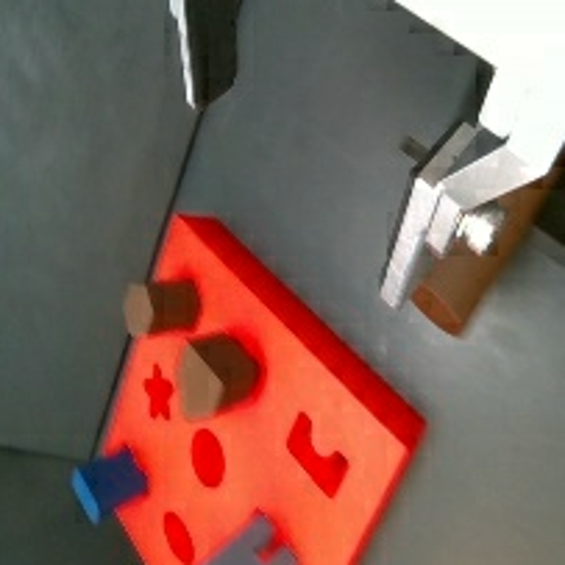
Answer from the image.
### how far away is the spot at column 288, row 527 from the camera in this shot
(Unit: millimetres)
322

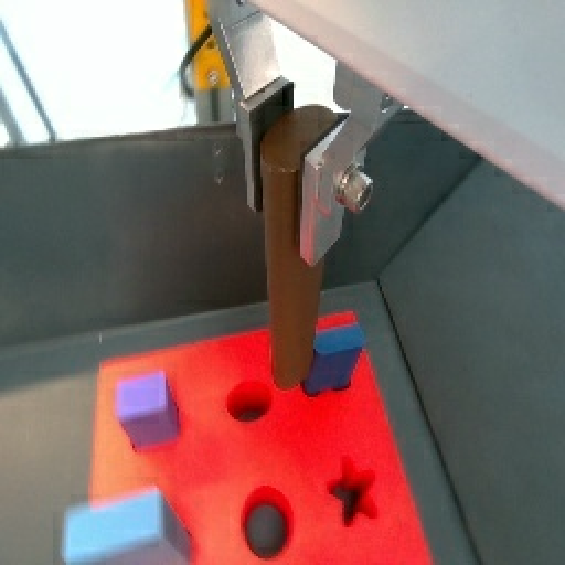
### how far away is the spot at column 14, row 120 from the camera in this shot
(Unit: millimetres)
298

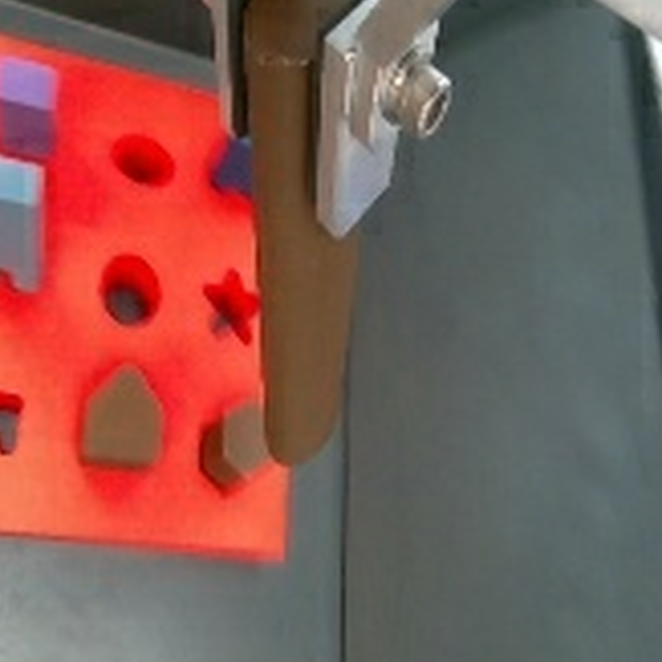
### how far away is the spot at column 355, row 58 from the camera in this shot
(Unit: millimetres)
115

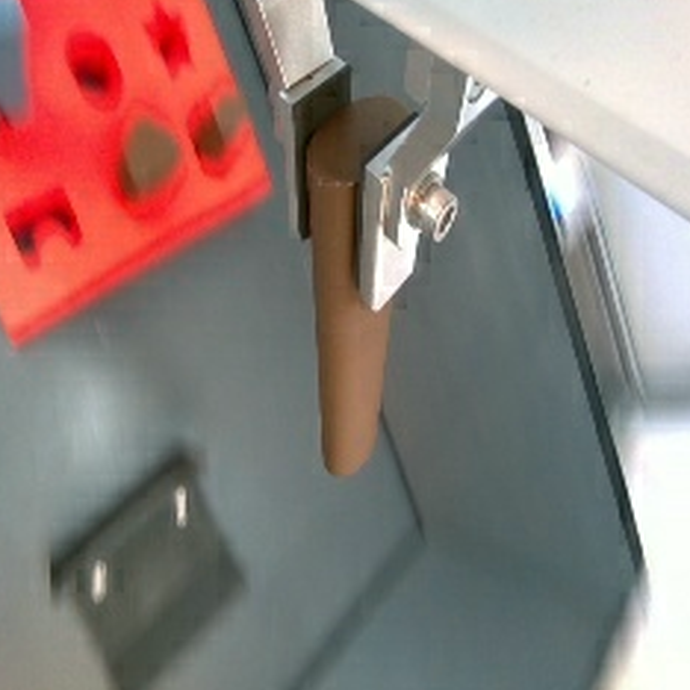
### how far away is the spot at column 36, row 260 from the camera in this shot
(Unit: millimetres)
317

